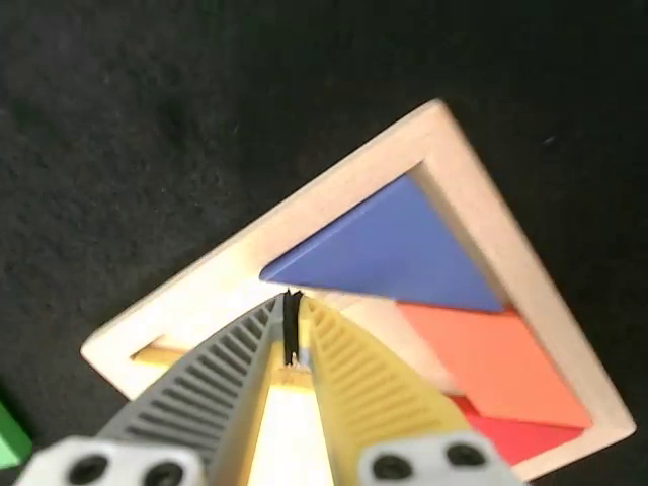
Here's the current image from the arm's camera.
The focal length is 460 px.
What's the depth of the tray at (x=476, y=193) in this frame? 11.2 cm
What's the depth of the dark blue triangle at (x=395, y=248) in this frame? 11.7 cm
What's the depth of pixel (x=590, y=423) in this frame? 13.7 cm
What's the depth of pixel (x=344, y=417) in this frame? 8.6 cm
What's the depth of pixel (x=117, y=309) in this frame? 13.3 cm
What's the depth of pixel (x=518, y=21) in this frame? 10.2 cm
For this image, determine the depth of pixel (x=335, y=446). 8.4 cm
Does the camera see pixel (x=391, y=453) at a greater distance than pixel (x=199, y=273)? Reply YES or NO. NO
